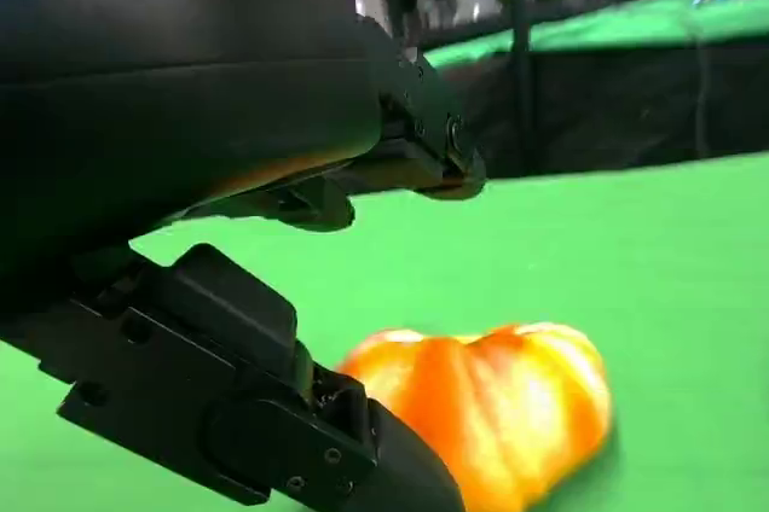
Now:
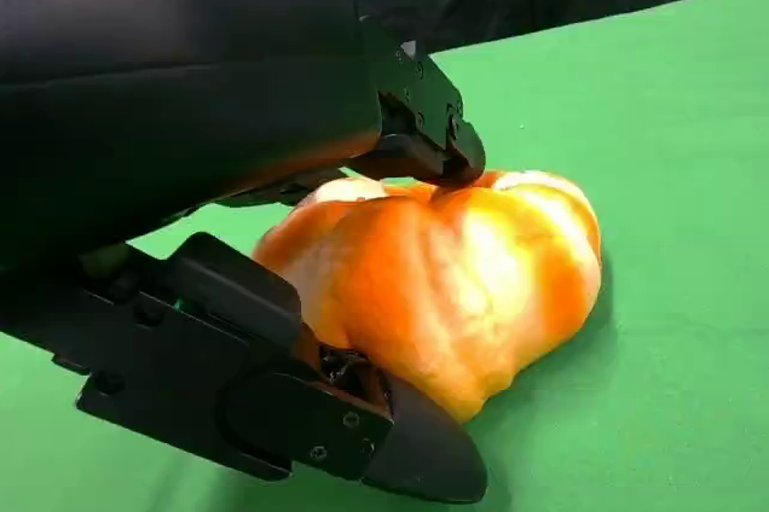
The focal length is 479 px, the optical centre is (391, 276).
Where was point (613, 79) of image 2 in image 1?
[605, 227]
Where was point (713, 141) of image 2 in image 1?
[694, 295]
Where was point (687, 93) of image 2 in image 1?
[668, 249]
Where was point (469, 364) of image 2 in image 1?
[519, 481]
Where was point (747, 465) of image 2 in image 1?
out of view
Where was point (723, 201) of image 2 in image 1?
[707, 349]
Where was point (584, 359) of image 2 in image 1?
[604, 481]
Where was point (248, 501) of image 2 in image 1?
out of view
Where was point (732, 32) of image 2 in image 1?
[698, 199]
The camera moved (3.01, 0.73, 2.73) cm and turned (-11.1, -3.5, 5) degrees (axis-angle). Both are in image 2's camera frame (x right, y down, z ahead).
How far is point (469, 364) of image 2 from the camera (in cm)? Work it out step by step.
Same point in image 1: (519, 481)
Lens distortion: small
Without the rotation = (519, 481) rotated by (11.1, 3.5, -5) degrees = (555, 369)
Parallax in x = 555 - 469 = 86 px
Pixels from centre = 555 - 391 = 164 px
Depth = (focal length * move right - pixels from centre * move ahead) / parallax = (479 * 3.01 - 164 * 2.73) / 86 = (1441.79 - 447.72) / 86 = 994.07 / 86 = 11.6 cm
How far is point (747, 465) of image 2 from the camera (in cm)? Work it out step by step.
Same point in image 1: out of view, so can't triangulate
Depth: about 10.0 cm
